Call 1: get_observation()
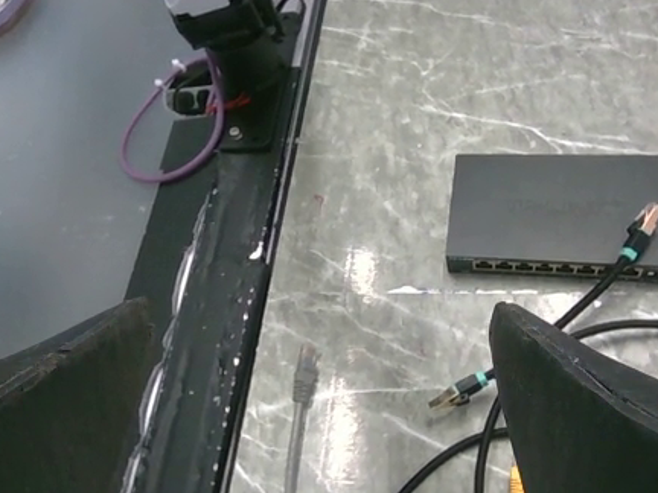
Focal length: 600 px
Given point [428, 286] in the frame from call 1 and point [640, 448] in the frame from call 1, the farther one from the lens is point [428, 286] in the frame from call 1.
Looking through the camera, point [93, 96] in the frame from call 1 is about 68.7 cm away.
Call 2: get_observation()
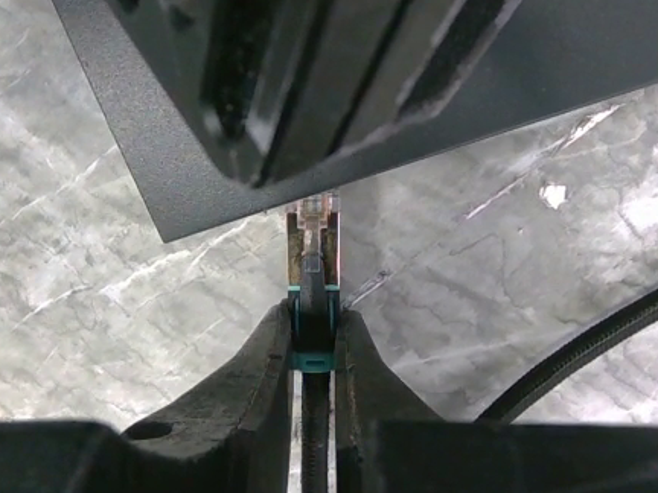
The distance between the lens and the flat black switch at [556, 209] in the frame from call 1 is 44.9 cm.
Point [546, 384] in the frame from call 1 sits 10.8 cm from the camera.
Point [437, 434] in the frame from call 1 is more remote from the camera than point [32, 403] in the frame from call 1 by 31.2 cm.
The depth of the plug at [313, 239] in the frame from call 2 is 12.8 cm.
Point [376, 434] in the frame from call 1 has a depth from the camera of 41.6 cm.
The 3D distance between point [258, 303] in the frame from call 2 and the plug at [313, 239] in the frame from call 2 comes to 3.5 cm.
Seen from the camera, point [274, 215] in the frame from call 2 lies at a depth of 14.7 cm.
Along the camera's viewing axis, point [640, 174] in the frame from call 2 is 13.5 cm out.
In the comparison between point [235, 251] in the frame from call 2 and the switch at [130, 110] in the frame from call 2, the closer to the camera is the switch at [130, 110] in the frame from call 2.
